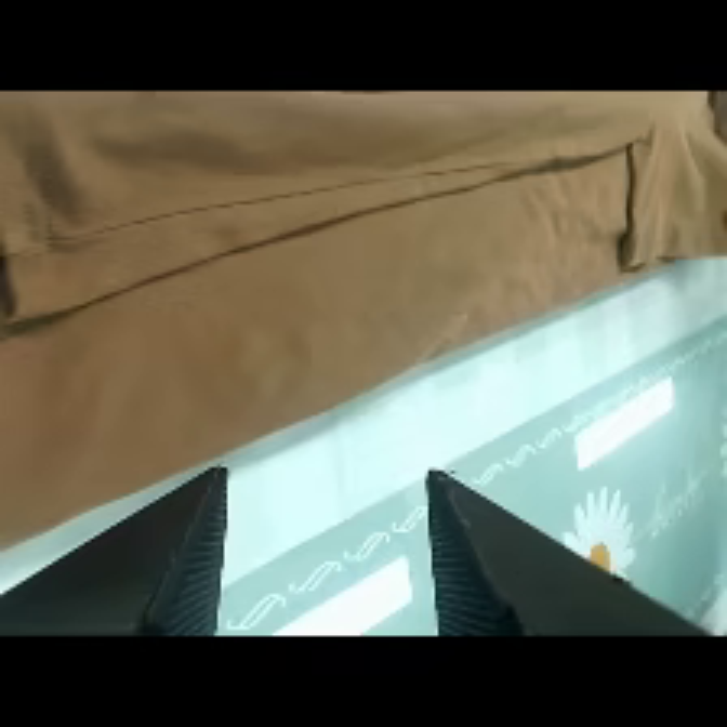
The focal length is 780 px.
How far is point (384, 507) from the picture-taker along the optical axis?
0.383 m

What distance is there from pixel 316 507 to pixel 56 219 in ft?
0.550

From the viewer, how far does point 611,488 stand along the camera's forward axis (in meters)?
0.558

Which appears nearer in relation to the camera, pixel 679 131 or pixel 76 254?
pixel 76 254

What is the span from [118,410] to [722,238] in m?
0.533

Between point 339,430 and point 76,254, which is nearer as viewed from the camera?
point 76,254

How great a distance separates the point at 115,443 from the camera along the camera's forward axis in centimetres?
27.7

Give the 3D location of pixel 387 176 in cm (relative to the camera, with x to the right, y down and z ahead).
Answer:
(2.3, -9.3, 36.4)

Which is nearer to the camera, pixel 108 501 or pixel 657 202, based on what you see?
pixel 108 501

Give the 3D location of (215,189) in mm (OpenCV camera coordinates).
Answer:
(-47, -71, 296)

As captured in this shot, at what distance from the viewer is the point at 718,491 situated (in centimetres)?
72.0

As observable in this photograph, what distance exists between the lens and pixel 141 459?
0.935ft

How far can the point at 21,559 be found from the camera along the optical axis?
0.255 meters

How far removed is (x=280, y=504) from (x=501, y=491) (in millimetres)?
171

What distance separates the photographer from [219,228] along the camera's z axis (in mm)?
299

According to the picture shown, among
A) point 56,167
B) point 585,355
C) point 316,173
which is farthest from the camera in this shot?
point 585,355

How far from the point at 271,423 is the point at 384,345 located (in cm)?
7.5

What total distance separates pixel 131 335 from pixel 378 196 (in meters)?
0.140

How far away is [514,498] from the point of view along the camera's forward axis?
0.467 metres

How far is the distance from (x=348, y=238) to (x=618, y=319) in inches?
11.11

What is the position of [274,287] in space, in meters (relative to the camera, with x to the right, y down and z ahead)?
(-0.027, -0.037, 0.325)

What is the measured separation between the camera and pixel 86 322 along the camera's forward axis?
0.268 metres

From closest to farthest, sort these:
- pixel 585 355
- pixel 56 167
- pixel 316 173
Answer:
pixel 56 167 < pixel 316 173 < pixel 585 355
